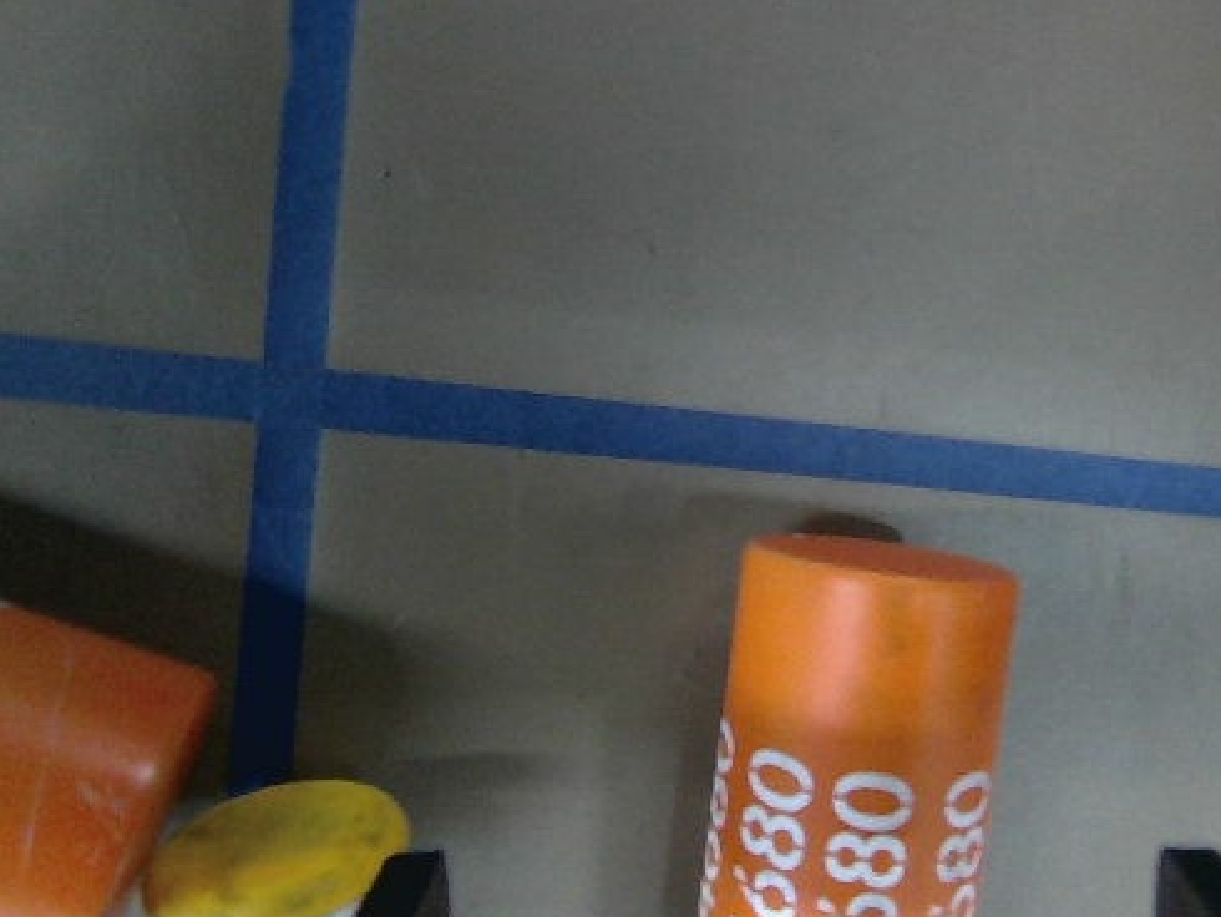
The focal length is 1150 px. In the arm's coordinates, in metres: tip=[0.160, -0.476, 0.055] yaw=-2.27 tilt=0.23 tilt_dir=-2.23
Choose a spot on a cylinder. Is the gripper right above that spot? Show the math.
Cylinder: pixel (858, 733)
Going straight down, the gripper lands at: (776, 819)
Error right in the image ≈ 0.012 m
Error up in the image ≈ 0.014 m
Image right, in the arm's axes = (cos(yaw), sin(yaw)) = (cos(-2.27), sin(-2.27)) = (-0.644, -0.765)
Image up, in the arm's axes = (-sin(yaw), cos(yaw)) = (0.765, -0.644)
Move = error right · image right + error up · image up = 0.012 · (-0.644, -0.765) + 0.014 · (0.765, -0.644) = (0.003, -0.018) m
Goal = tip + move = (0.160, -0.476) + (0.003, -0.018) = (0.163, -0.494) m
Distance to move = √(0.003² + (-0.018)²) = 0.018 m
Lined up (within 0.02 m)? 0.018 < 0.02, so yes
